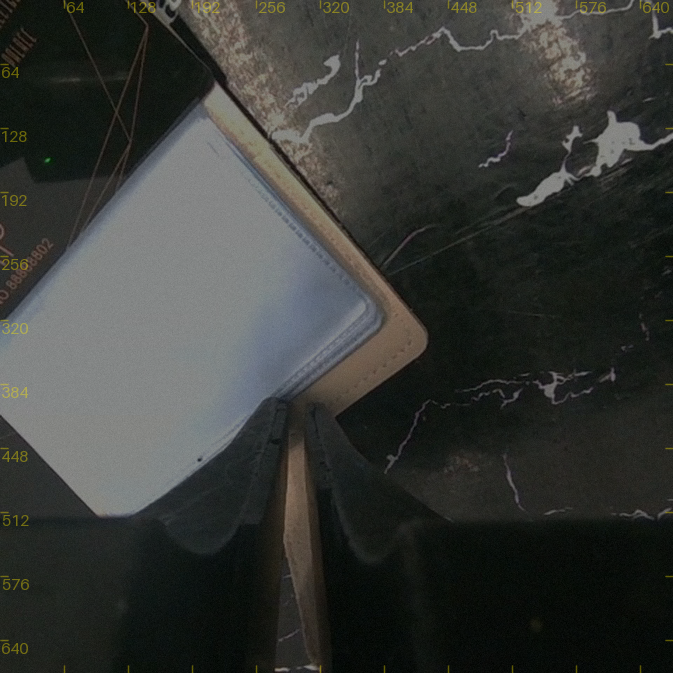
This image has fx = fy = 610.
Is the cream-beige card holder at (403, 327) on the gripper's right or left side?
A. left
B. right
B. right
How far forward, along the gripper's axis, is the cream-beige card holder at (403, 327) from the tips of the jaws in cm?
1 centimetre
